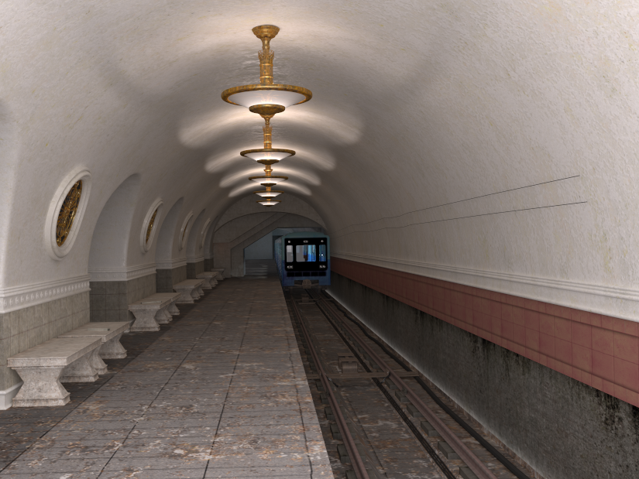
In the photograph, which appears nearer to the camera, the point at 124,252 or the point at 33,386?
the point at 33,386

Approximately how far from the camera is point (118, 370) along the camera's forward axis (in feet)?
29.4

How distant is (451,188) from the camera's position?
32.3ft

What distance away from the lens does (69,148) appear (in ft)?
25.3

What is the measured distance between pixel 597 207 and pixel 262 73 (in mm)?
3728

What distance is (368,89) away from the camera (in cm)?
929

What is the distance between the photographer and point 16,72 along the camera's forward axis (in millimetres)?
5474

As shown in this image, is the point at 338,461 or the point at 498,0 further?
the point at 338,461

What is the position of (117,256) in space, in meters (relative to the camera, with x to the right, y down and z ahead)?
(-3.82, 0.32, 12.86)

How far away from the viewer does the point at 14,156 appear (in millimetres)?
6448

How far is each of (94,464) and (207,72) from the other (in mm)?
5429

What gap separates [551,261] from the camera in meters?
7.05

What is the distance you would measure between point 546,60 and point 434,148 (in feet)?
13.5

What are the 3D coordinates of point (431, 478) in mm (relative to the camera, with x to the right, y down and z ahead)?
(1306, 2788, 8065)

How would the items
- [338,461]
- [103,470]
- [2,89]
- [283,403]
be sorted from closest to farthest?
[103,470] → [2,89] → [283,403] → [338,461]

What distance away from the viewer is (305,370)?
46.9 feet

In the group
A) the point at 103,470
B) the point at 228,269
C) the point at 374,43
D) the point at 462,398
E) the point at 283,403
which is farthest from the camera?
the point at 228,269

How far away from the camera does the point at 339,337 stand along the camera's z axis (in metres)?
19.9

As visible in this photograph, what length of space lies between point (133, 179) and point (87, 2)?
6.73 metres

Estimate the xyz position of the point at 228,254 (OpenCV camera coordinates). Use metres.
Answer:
(-4.38, 0.75, 33.05)

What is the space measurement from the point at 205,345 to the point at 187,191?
730 centimetres

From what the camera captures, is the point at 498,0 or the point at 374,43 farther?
the point at 374,43

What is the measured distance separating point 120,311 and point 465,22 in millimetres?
9166
